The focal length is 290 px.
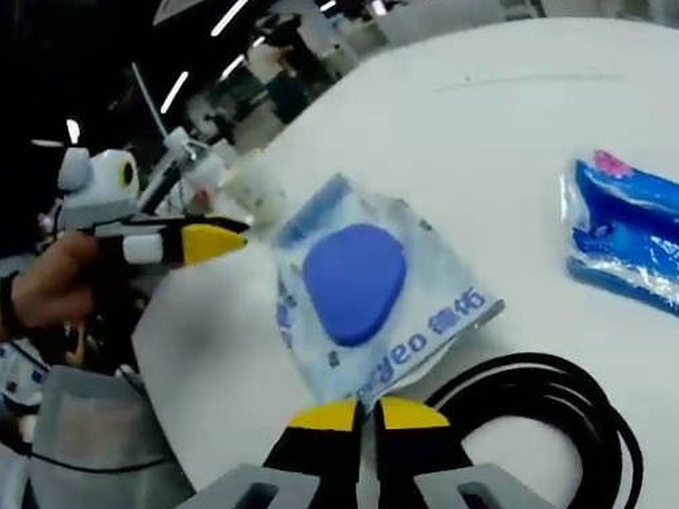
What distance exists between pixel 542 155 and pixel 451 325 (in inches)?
6.87

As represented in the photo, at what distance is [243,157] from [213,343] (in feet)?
0.755

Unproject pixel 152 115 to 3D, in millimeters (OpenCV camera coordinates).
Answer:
(-383, -286, 442)

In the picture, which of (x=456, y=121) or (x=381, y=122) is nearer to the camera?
(x=456, y=121)

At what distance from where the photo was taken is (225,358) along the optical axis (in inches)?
9.39

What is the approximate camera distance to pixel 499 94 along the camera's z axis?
0.906ft

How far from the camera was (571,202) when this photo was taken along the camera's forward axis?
4.83 inches

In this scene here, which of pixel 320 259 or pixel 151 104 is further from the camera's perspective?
pixel 151 104

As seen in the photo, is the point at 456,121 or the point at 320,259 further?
the point at 456,121

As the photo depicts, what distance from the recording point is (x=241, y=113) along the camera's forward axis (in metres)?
3.944

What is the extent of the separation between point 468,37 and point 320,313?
2.761ft

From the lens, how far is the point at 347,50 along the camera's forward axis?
2.372 m

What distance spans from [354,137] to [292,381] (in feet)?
1.129

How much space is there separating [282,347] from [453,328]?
0.138 meters

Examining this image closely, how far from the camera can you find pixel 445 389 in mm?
121

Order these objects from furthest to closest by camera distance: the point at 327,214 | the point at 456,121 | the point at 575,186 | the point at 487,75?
the point at 487,75
the point at 456,121
the point at 327,214
the point at 575,186

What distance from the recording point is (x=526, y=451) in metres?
0.081

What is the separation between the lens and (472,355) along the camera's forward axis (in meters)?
0.128

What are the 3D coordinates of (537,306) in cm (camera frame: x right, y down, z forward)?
(10.2, 2.6, 12.1)

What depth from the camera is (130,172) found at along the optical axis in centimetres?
20.2

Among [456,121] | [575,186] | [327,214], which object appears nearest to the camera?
[575,186]

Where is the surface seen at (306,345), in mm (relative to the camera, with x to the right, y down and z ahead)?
(-22, 60, 182)

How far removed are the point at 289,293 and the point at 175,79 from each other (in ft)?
16.366
